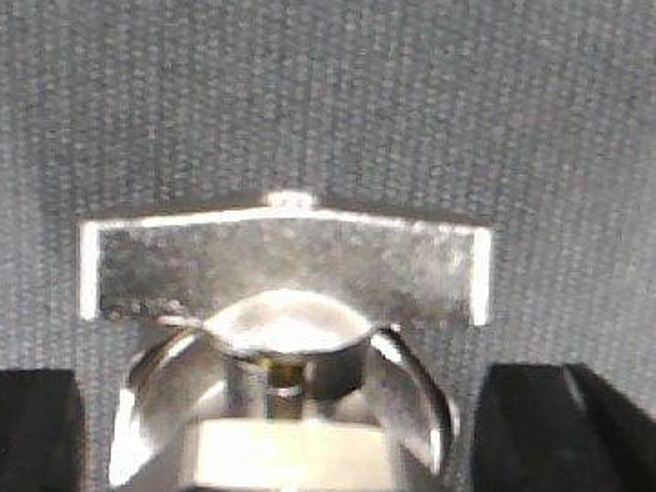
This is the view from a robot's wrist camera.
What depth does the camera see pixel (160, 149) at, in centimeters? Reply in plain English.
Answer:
It's 15.4 centimeters away.
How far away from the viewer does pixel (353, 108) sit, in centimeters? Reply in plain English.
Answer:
15.4 centimeters from the camera.
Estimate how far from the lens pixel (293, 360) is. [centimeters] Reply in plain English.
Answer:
Estimated at 10.8 centimeters.
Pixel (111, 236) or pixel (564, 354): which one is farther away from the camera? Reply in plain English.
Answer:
That's pixel (564, 354).
